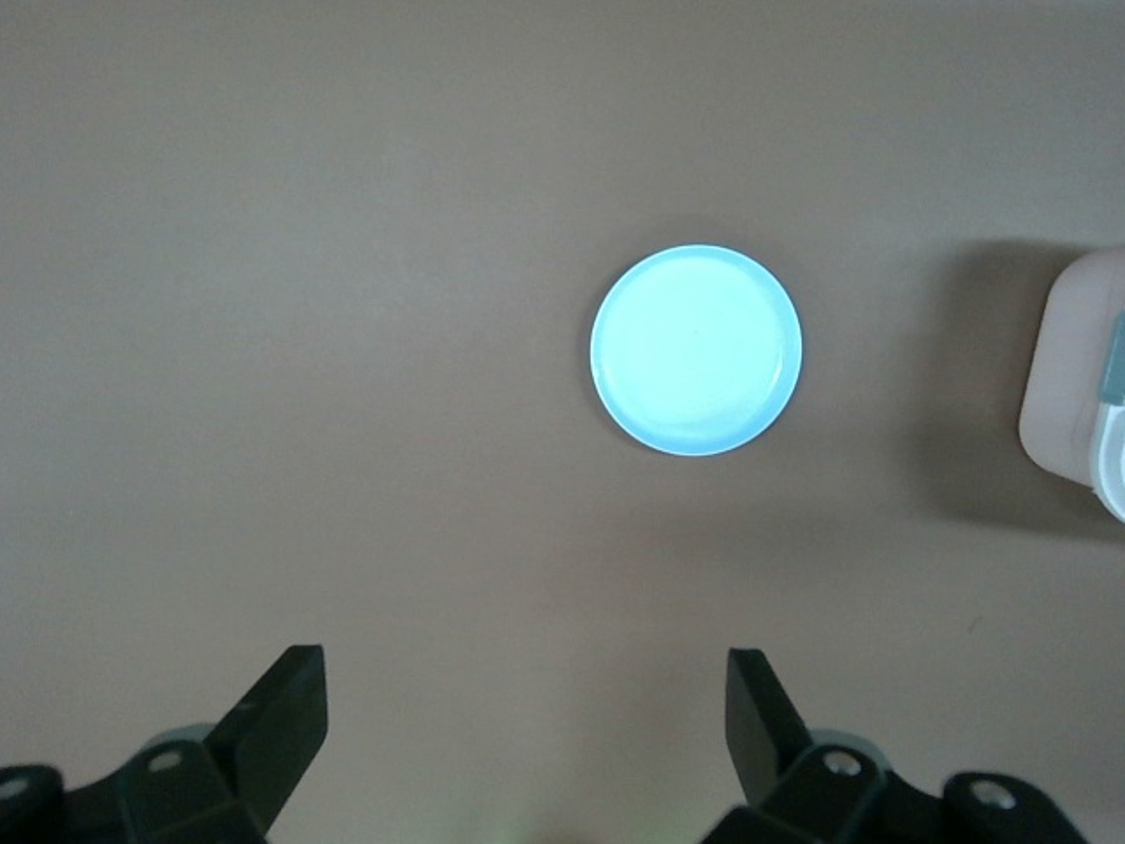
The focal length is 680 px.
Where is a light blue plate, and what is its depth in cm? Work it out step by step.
Position in the image: (696, 329)
Endpoints: (591, 349), (800, 349)
Size in pixels = 800 - 591 = 209 px
Physical size: about 18.6 cm
Depth = focal length * physical size / size in pixels = 680 * 18.6 / 209 = 60.5 cm
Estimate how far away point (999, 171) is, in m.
0.592
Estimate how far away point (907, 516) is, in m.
0.636
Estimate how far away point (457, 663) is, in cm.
67.6
